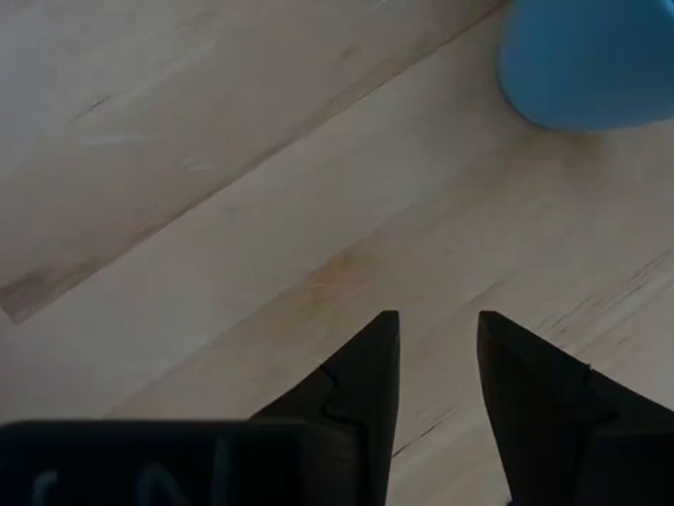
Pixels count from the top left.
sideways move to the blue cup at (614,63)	Right: 0.045 m.
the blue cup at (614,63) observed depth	0.116 m.
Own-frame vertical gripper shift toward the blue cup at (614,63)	Up.
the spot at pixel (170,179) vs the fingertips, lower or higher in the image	Higher.
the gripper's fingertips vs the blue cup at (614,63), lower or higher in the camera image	Lower.
